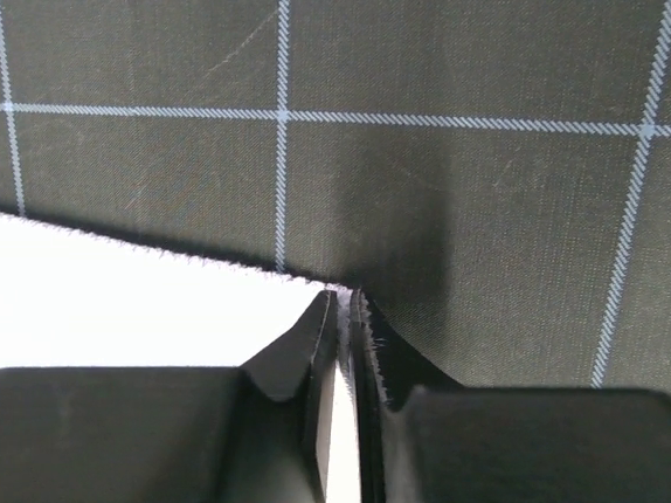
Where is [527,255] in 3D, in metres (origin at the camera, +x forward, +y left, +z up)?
(0.135, -0.058, -0.001)

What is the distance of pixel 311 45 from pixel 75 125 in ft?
0.30

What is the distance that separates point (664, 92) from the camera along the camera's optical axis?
0.12 meters

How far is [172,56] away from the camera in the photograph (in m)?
0.15

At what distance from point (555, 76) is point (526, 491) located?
122 mm

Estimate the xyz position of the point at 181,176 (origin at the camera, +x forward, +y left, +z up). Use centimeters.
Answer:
(16.0, 5.3, 2.6)

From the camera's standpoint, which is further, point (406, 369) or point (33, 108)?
point (33, 108)

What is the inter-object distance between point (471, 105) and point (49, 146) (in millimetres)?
151

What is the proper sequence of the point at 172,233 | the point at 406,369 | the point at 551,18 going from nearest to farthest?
the point at 406,369
the point at 551,18
the point at 172,233

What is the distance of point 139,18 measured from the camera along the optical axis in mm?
151

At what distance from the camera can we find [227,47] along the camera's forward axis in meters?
0.14

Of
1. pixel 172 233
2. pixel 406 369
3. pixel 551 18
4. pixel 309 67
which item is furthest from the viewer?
pixel 172 233

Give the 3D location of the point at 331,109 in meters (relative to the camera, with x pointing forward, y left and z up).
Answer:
(0.141, 0.001, 0.044)

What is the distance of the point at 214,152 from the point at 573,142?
0.364 feet

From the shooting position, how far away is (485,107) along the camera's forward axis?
0.13 m

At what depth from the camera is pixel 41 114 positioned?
0.557 feet

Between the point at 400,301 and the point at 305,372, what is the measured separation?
0.241ft

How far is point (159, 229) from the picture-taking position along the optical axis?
0.549ft

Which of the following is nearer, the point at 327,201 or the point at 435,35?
the point at 435,35

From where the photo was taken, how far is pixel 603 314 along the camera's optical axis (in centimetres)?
13.3

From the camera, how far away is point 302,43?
13.8cm

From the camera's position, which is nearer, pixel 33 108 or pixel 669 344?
pixel 669 344

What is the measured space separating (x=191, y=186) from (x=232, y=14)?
57 millimetres
